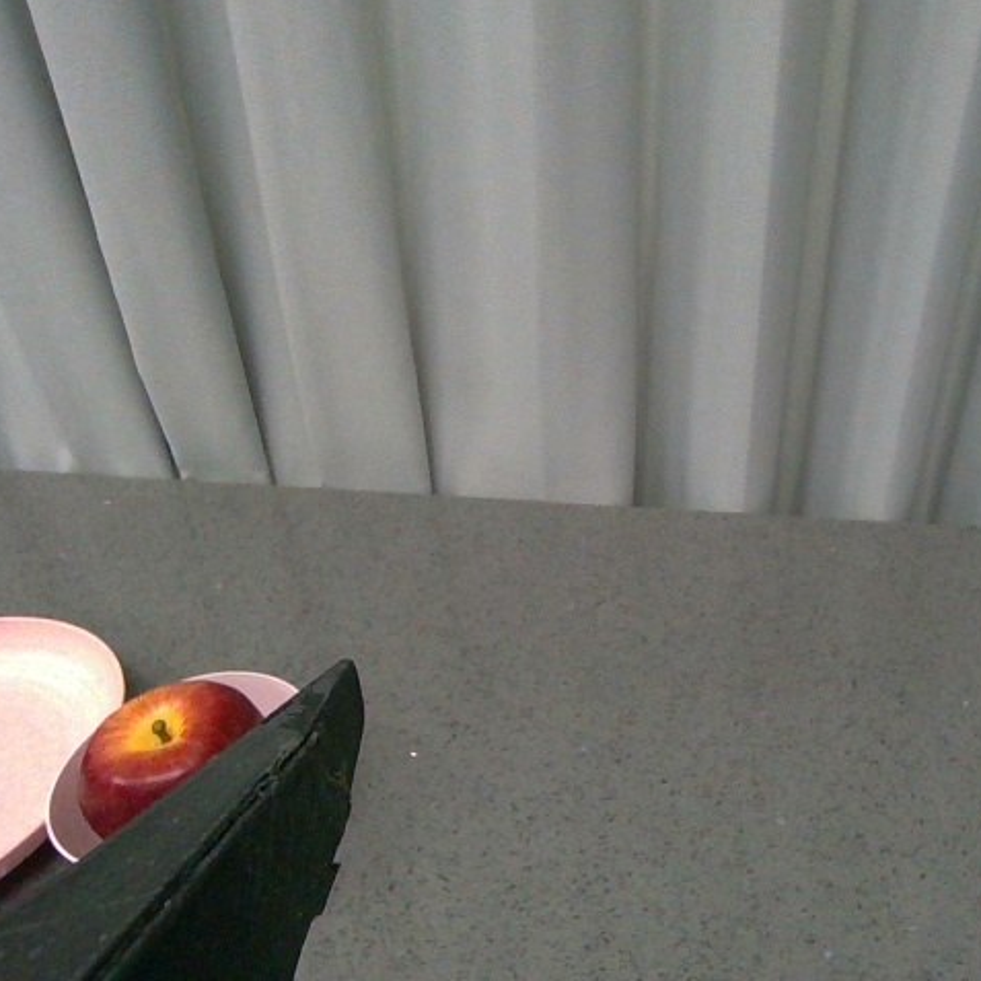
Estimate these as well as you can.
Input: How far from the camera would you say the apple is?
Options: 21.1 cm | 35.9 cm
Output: 35.9 cm
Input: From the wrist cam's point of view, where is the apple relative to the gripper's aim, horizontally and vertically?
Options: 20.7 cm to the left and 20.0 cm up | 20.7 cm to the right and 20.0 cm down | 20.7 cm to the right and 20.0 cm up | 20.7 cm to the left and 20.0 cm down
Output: 20.7 cm to the left and 20.0 cm down
